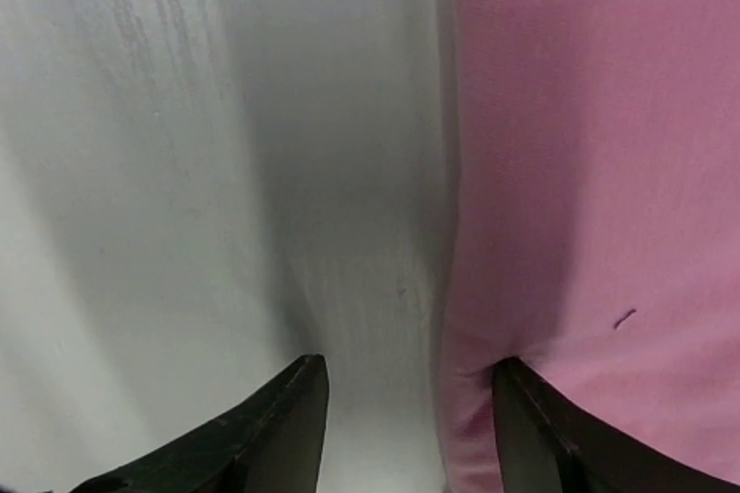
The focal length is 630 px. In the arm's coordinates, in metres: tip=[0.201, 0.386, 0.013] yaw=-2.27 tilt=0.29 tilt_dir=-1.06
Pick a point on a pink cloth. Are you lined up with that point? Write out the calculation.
Pink cloth: at (694, 140)
Where the gripper would land: (404, 354)
Gap right in the image ≈ 0.058 m
Gap up in the image ≈ 0.054 m
Image right, in the arm's axes = (cos(yaw), sin(yaw)) = (cos(-2.27), sin(-2.27)) = (-0.644, -0.765)
Image up, in the arm's axes = (-sin(yaw), cos(yaw)) = (0.765, -0.644)
Move = gap right × image right + gap up × image up = 0.058 × (-0.644, -0.765) + 0.054 × (0.765, -0.644) = (0.004, -0.079) m
Goal = tip + move = (0.201, 0.386) + (0.004, -0.079) = (0.205, 0.307) m
Distance to move = √(0.004² + (-0.079)²) = 0.079 m
Lined up (within 0.02 m)? 0.079 ≥ 0.02, so no
